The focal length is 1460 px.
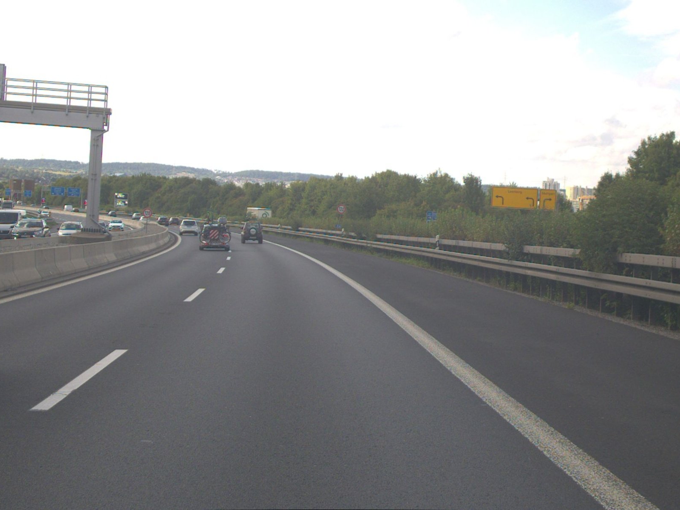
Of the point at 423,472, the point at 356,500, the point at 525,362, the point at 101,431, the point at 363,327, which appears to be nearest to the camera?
the point at 356,500

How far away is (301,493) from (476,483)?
109 centimetres

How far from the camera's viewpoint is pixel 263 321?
23.4m

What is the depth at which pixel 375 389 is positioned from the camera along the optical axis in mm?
13753

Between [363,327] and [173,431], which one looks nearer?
[173,431]

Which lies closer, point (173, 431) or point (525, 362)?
point (173, 431)

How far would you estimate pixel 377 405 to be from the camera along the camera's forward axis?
499 inches

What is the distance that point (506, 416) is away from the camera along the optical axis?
12.1 meters

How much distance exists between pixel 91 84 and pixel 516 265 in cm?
2998

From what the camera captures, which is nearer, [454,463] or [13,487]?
[13,487]

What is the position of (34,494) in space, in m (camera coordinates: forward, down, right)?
(8.39, 1.37, -1.77)

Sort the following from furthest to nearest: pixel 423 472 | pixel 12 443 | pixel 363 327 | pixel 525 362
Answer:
pixel 363 327, pixel 525 362, pixel 12 443, pixel 423 472

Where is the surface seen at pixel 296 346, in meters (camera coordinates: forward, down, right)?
(18.73, 1.17, -0.56)

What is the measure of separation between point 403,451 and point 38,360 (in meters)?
7.54

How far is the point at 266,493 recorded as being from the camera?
28.0 ft

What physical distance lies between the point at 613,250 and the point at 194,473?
20.0 meters

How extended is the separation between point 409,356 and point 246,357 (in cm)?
195

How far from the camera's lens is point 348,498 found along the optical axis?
8.33m

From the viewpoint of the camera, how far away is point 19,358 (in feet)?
54.1

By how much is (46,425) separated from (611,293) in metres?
21.4

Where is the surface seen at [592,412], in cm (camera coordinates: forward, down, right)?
(1237, 133, 214)

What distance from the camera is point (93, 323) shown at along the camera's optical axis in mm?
22840

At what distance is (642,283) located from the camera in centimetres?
2575
